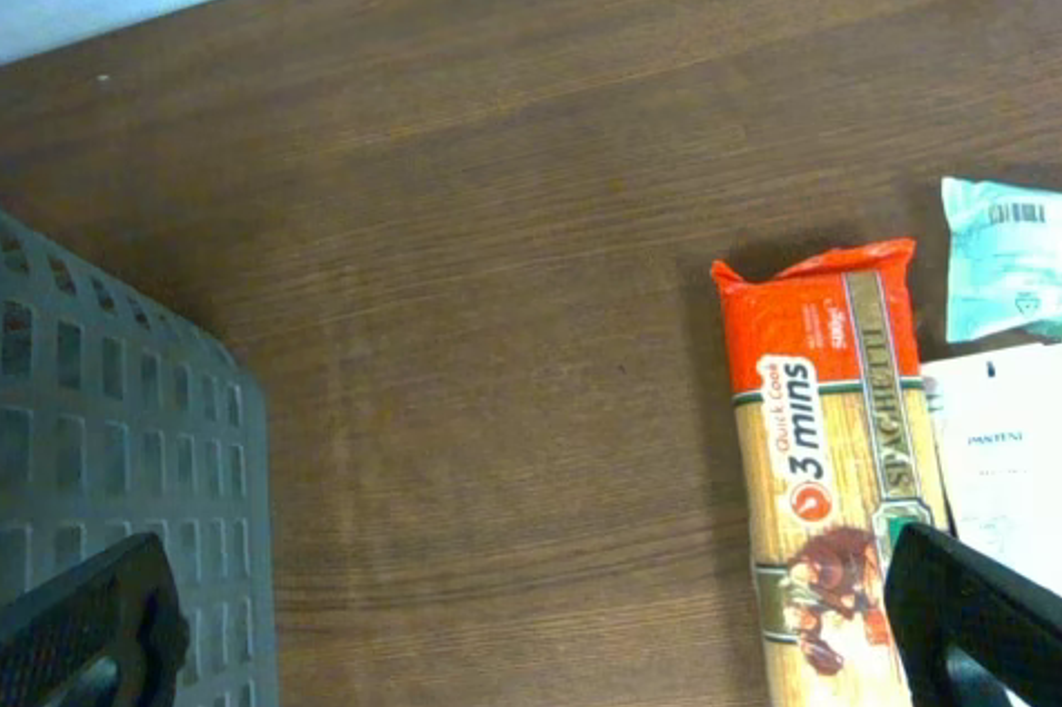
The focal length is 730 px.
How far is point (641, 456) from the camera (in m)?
0.367
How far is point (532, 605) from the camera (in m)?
0.360
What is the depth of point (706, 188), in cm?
39.6
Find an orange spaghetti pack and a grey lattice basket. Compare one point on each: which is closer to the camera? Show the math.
Orange spaghetti pack: at (833, 420), depth ~ 31.9 cm
Grey lattice basket: at (45, 415), depth ~ 23.2 cm
Depths: 23.2 < 31.9
Closer: grey lattice basket
